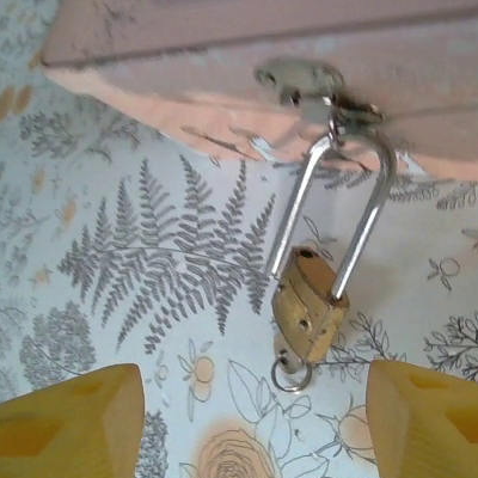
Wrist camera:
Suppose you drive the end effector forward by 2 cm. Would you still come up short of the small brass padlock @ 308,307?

Yes.

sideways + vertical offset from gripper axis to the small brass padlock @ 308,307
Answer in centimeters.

right: 1.8 and down: 2.0

